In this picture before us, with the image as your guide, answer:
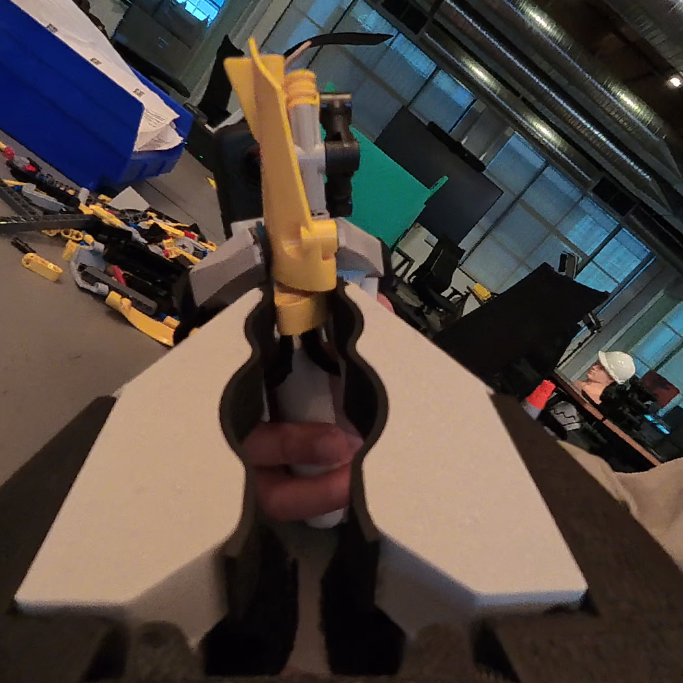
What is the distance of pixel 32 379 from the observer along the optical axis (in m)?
0.262

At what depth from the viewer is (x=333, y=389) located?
0.235m

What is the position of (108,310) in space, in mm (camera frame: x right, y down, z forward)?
(-161, -21, 366)

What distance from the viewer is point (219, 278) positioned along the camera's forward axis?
0.524 ft

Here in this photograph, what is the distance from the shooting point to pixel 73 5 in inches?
23.88

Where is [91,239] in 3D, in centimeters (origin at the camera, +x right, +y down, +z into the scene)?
(-18.9, -7.6, 40.1)

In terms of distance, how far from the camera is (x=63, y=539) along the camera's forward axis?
0.225 feet

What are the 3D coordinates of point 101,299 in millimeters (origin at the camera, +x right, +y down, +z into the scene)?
(-169, -29, 372)

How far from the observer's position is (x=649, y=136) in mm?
4847

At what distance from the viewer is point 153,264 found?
1.357ft

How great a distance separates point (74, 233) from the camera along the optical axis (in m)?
0.402

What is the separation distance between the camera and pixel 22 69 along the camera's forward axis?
477mm
